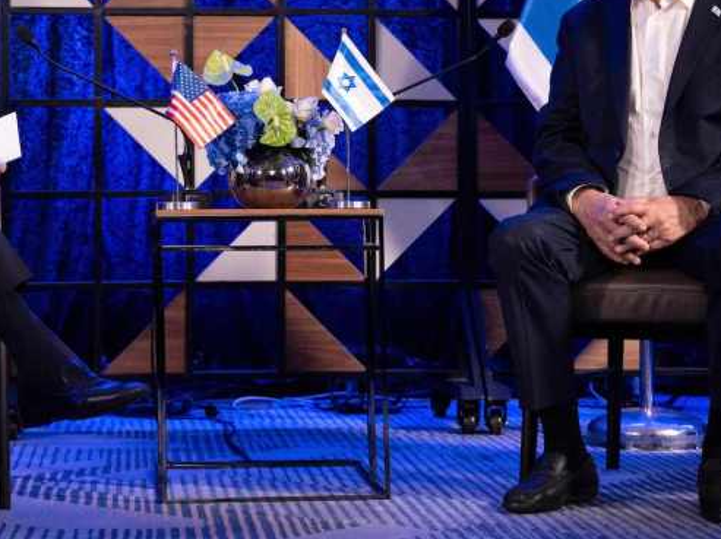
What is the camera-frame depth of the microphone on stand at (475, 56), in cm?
412.9
